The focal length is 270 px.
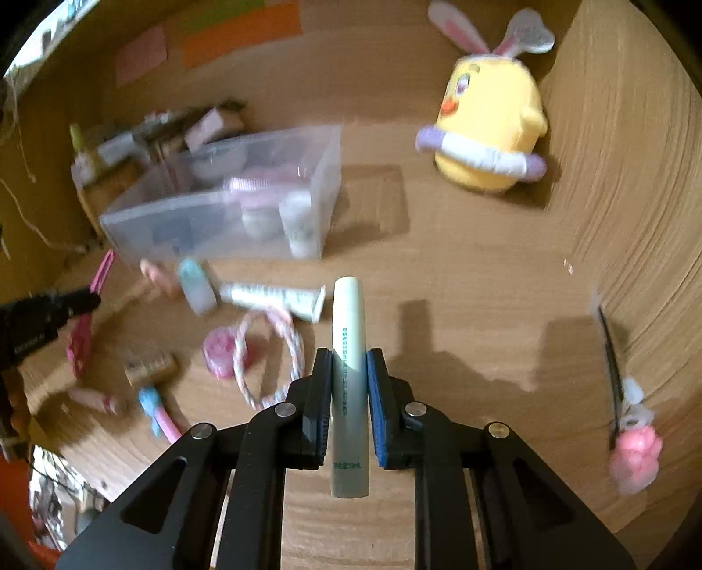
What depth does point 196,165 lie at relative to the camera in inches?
12.43

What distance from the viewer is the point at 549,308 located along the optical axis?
172 mm

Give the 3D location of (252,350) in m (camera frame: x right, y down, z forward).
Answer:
(-0.063, 0.040, 0.174)

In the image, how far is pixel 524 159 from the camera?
0.198 m

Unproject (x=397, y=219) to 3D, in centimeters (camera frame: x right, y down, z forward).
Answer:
(5.2, -7.2, 26.1)

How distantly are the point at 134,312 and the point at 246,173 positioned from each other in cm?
22.6

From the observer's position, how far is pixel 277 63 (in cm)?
28.3

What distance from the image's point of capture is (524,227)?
242 millimetres

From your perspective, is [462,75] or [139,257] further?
[139,257]

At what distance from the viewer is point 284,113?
0.347 meters

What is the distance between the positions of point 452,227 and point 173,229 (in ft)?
0.876

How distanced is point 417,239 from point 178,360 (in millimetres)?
225

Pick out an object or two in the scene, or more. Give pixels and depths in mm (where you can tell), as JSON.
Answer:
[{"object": "yellow plush chick", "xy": [487, 135], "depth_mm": 209}, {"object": "pink jar", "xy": [221, 353], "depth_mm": 158}, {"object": "scissors", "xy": [98, 276]}, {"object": "pale green tube", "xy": [349, 333], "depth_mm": 115}, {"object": "braided bracelet", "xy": [290, 346]}, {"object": "white tube", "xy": [272, 298], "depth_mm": 188}]

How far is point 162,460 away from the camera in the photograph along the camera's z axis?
4.9 centimetres

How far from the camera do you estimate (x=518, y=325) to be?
0.167 m

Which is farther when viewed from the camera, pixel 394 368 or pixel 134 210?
pixel 134 210

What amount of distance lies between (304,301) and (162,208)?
0.501 ft
